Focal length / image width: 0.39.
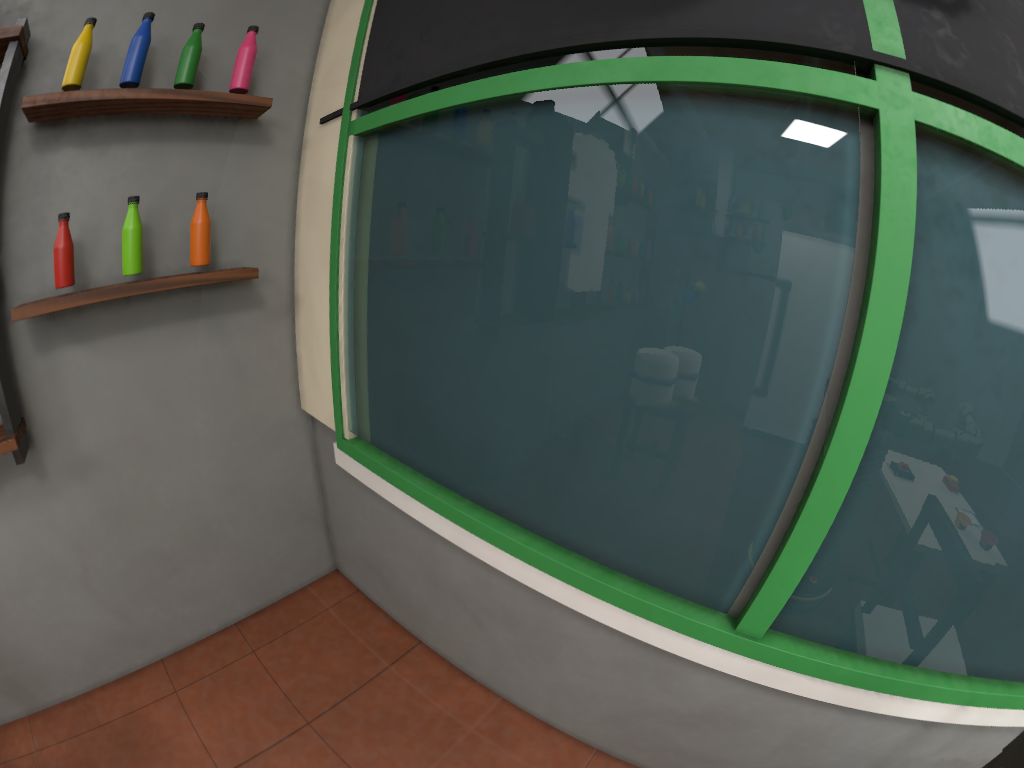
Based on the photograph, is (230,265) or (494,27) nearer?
(494,27)

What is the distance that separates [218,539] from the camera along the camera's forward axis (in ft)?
3.66

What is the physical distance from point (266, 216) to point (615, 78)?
1089mm

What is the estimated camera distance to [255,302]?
1.09 metres

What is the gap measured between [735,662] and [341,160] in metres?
1.53

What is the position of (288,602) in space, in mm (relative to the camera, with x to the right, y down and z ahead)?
(-981, 959, 1386)

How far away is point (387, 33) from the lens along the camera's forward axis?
2.417 feet

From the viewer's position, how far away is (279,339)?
1.20 metres

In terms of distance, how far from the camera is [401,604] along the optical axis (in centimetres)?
134.7

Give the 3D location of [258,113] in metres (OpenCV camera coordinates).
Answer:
(-0.734, -0.783, 0.808)

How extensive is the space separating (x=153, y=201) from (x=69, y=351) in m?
0.48

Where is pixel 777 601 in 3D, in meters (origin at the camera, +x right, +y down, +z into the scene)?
(0.466, 0.382, 0.523)

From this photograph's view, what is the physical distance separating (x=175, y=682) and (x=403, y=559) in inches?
44.47

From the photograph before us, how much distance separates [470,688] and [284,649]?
74.8 centimetres

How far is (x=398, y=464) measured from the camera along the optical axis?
1079 millimetres

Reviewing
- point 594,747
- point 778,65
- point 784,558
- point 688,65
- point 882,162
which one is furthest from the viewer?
point 594,747

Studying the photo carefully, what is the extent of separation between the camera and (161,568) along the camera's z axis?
91.4 cm

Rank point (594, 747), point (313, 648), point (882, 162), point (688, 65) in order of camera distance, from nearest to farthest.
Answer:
1. point (882, 162)
2. point (688, 65)
3. point (594, 747)
4. point (313, 648)

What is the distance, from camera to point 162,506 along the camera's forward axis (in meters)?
0.92

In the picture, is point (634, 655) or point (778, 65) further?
point (634, 655)

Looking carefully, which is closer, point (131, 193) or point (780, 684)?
point (780, 684)

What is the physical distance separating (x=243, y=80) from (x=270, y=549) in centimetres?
164.0

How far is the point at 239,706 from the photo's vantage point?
0.85 meters
